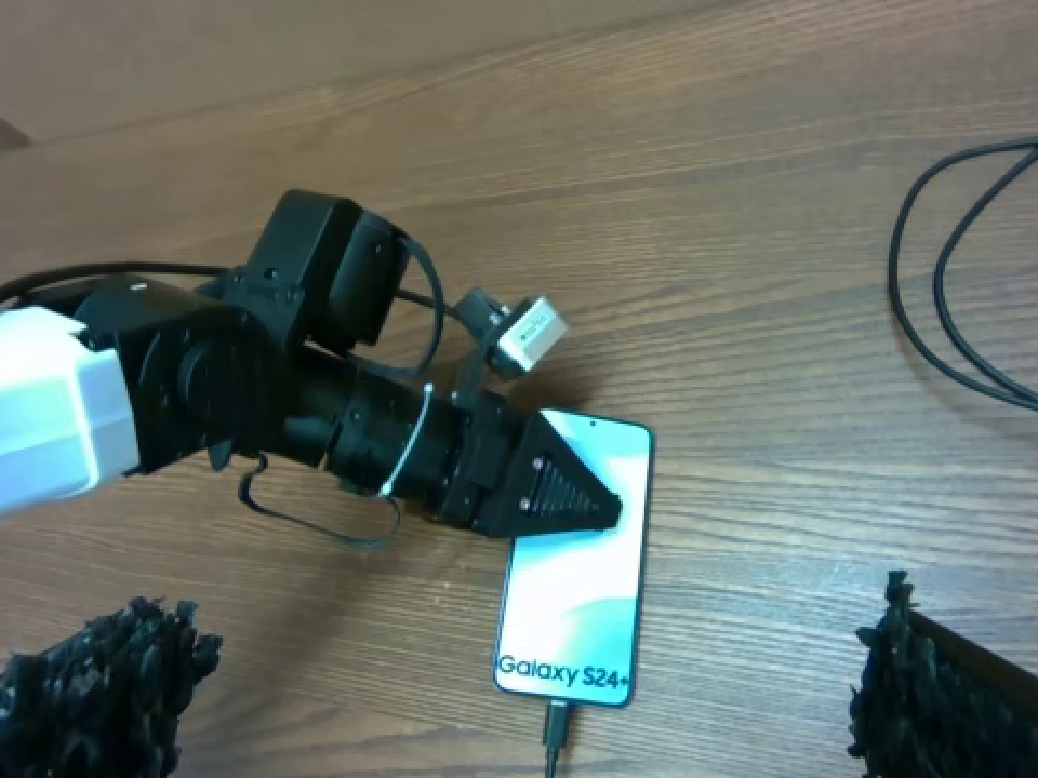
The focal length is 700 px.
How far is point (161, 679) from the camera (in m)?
0.087
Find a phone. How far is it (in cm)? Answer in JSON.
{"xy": [571, 595], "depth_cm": 38.9}
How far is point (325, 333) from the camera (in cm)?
33.2
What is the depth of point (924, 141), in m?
0.443
